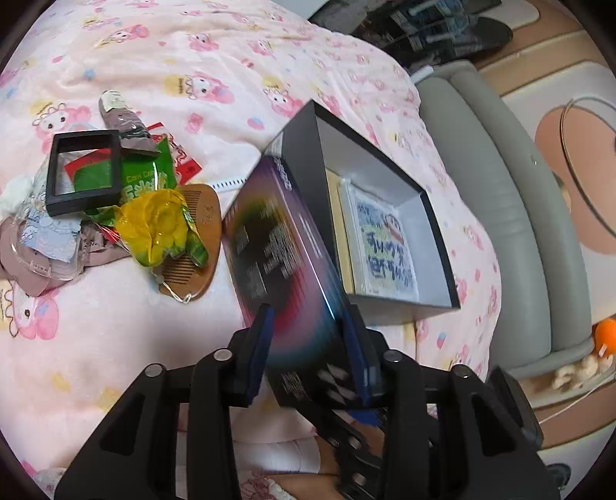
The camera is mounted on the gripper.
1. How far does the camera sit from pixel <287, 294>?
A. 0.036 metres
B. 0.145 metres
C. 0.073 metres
B
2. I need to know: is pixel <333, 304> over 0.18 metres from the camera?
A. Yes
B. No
B
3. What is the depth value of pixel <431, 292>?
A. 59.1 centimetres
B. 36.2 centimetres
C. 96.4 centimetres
B
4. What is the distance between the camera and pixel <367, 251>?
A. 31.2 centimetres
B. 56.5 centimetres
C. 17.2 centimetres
A
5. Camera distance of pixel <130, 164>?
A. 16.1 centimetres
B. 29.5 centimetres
A
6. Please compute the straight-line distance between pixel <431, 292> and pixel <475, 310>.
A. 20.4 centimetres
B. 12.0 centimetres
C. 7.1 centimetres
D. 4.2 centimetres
A
